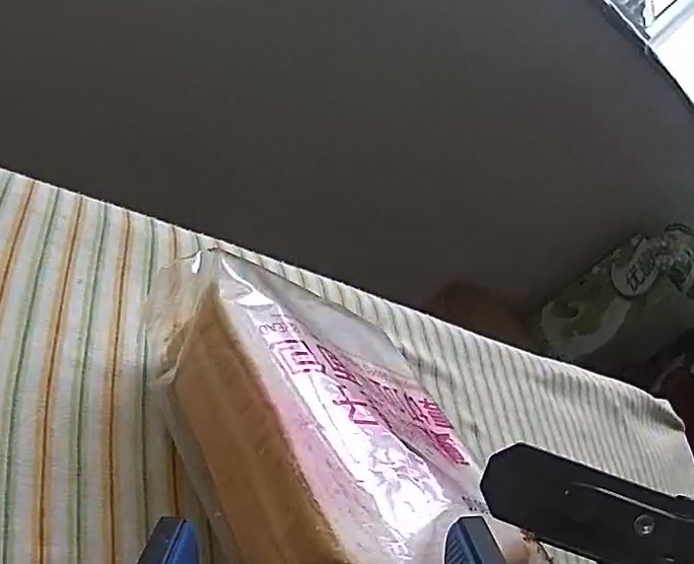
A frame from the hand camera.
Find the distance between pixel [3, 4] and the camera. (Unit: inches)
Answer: 18.2
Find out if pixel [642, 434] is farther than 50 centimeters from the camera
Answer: no
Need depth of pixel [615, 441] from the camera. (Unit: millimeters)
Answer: 356
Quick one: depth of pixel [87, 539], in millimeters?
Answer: 135
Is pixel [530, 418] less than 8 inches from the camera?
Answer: no
